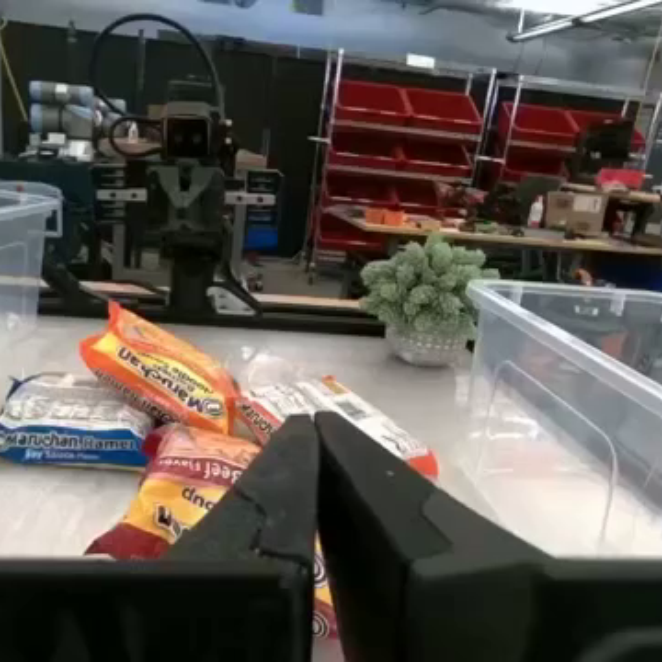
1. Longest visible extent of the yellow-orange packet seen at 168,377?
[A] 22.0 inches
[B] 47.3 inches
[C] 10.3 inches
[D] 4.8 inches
[D]
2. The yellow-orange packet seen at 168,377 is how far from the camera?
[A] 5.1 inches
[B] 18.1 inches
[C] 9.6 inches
[B]
